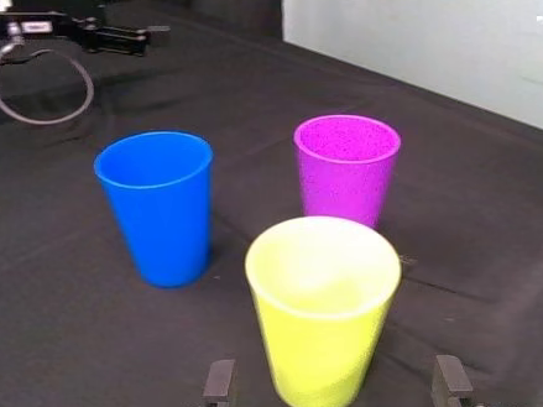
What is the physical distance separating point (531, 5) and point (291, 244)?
0.66 metres

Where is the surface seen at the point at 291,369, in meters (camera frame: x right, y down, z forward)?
(0.009, 0.073, 0.210)

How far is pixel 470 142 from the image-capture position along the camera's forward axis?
1.521ft

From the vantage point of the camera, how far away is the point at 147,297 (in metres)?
0.30

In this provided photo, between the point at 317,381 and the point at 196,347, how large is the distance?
0.283 feet

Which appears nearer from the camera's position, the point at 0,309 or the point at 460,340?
the point at 460,340

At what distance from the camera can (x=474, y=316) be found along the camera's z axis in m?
0.28

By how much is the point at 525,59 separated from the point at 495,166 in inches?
15.49

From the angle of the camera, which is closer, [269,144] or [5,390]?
[5,390]

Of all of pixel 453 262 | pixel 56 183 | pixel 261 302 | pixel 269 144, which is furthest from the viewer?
pixel 269 144

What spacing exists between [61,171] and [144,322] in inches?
7.93

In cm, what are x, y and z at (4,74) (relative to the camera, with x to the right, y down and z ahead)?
(-32.2, -15.5, 61.4)

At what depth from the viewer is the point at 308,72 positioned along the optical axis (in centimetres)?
61.9

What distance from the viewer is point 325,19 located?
1.00 metres

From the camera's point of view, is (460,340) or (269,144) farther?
(269,144)

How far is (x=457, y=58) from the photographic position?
808 mm

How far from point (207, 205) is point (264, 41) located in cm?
49.6

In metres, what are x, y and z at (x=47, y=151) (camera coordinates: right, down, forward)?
(-0.203, -0.047, 0.457)

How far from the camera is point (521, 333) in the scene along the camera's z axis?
0.27 metres

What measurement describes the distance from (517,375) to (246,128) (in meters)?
0.34

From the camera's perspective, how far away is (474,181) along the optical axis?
407mm

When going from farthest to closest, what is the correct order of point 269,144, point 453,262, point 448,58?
point 448,58 > point 269,144 > point 453,262

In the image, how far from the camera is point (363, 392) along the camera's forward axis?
0.796ft
